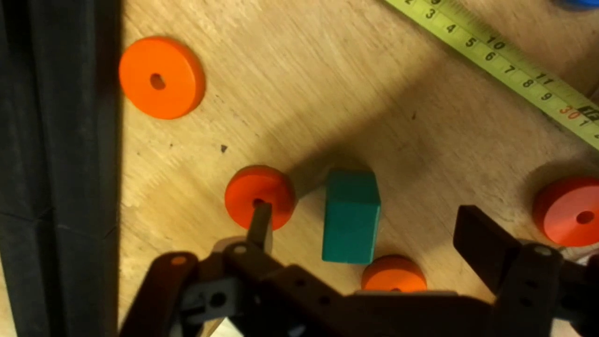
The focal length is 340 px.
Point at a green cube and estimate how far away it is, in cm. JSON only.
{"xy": [350, 229], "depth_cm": 15.0}
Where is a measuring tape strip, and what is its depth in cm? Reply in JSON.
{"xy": [495, 56], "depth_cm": 13.5}
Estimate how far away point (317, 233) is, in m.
0.193
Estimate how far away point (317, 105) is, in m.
0.160
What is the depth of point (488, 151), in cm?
16.1
